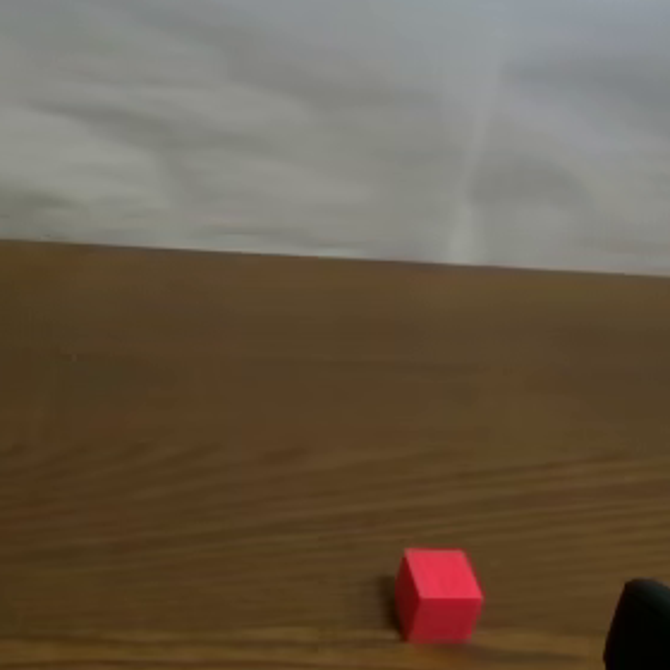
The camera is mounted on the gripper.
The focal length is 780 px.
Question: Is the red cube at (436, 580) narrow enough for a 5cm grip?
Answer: yes

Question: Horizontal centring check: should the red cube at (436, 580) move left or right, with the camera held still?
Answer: left

